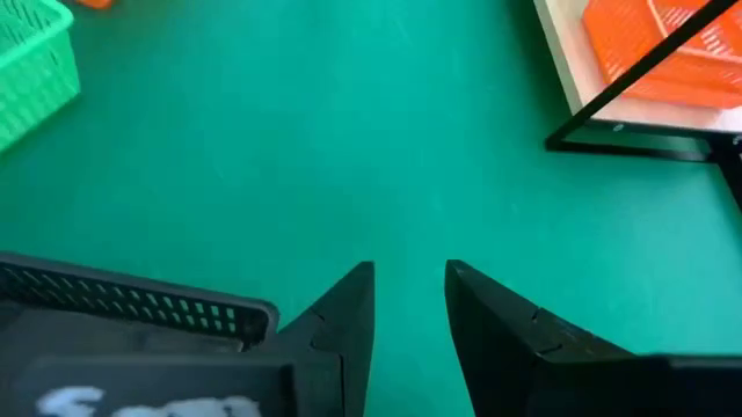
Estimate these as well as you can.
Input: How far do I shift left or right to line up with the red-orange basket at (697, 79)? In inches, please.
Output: 9.1 right
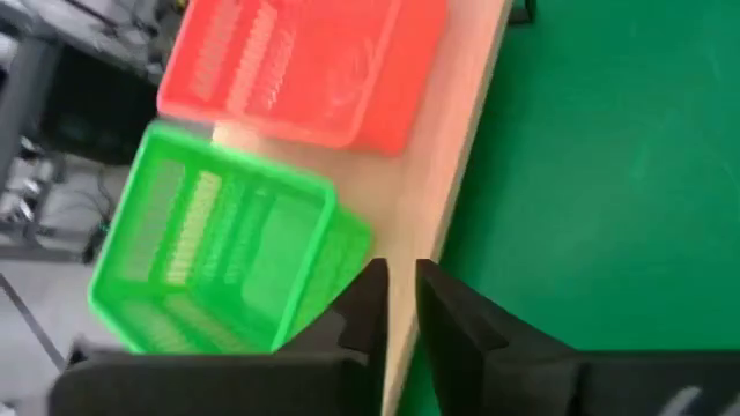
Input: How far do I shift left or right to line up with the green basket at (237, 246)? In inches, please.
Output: 3.9 left
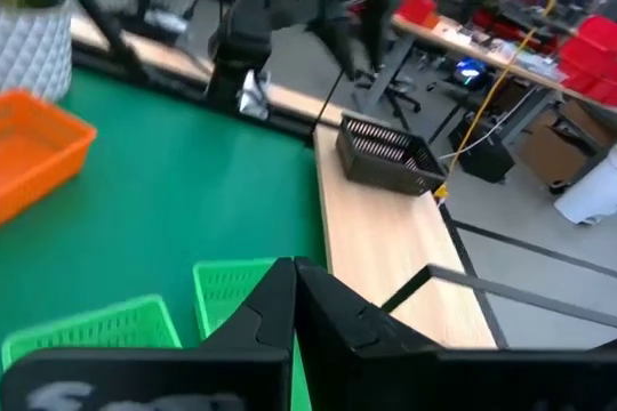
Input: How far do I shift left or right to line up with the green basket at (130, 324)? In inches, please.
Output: 4.5 left
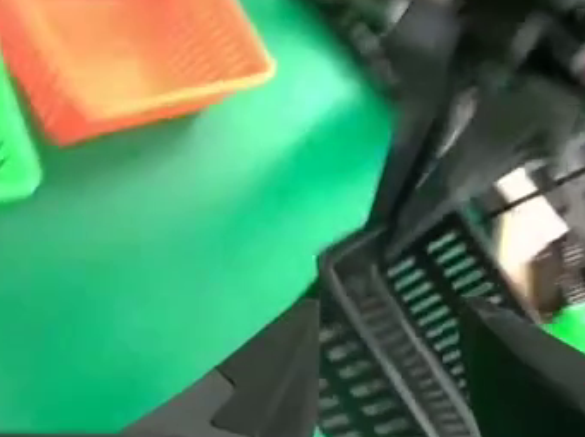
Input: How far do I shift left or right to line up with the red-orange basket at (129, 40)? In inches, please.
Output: 6.1 left
